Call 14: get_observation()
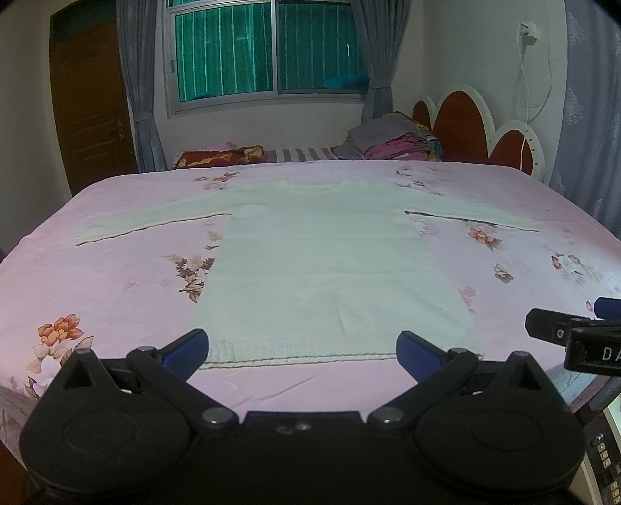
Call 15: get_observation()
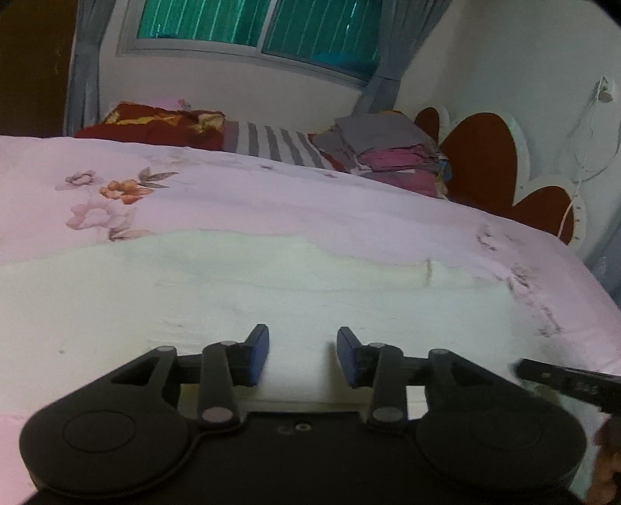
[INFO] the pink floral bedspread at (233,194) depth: 29 centimetres
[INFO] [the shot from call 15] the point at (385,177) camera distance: 120 centimetres
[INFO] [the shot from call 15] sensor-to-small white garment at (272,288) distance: 21 centimetres
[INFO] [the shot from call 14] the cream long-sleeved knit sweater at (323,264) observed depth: 43 centimetres
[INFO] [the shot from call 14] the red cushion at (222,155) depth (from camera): 163 centimetres
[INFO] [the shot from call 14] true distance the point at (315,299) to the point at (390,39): 226 centimetres
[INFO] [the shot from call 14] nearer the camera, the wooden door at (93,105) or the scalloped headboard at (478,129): the scalloped headboard
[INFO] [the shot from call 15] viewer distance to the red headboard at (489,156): 112 centimetres
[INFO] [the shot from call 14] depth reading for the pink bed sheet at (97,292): 37 centimetres
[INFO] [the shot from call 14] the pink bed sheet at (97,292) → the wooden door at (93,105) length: 232 centimetres
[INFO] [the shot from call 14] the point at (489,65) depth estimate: 107 centimetres
